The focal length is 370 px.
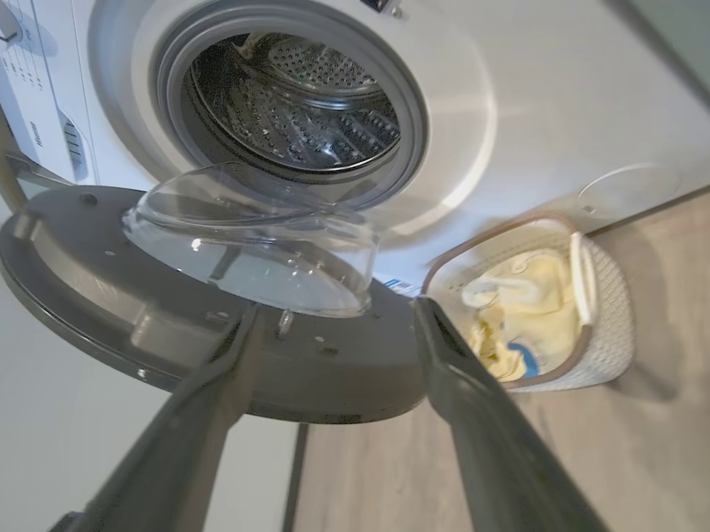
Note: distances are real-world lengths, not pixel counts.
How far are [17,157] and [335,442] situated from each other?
1.006m

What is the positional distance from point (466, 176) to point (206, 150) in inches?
13.38

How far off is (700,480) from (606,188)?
33.6 cm

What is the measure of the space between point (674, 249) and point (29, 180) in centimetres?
93.5

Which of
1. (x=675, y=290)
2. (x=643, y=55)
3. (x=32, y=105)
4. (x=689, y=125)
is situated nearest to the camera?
(x=643, y=55)

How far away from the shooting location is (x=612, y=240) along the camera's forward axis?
541 mm

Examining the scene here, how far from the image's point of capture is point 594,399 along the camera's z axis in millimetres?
492

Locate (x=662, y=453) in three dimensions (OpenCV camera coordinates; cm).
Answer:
(35.4, 21.6, 41.1)

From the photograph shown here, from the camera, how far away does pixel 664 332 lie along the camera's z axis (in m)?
0.447

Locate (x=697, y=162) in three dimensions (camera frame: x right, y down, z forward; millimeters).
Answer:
(372, -113, 389)

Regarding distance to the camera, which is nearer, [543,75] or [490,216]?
[543,75]

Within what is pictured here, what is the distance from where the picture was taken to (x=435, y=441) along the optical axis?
72.9 cm

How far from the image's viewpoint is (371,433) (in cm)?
92.8

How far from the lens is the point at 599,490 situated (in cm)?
45.3

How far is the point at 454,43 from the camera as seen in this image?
31.1 cm

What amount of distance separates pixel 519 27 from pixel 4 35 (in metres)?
0.453

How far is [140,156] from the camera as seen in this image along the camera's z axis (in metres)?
0.480

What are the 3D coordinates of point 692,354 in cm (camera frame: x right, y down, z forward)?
(39.0, 10.2, 41.6)

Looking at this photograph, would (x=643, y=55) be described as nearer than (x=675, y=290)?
Yes

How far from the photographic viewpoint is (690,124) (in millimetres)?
346

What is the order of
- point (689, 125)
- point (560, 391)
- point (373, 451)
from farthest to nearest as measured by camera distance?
point (373, 451) > point (560, 391) > point (689, 125)

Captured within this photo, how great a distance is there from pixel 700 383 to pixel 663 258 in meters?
0.160

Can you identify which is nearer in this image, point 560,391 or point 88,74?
point 88,74
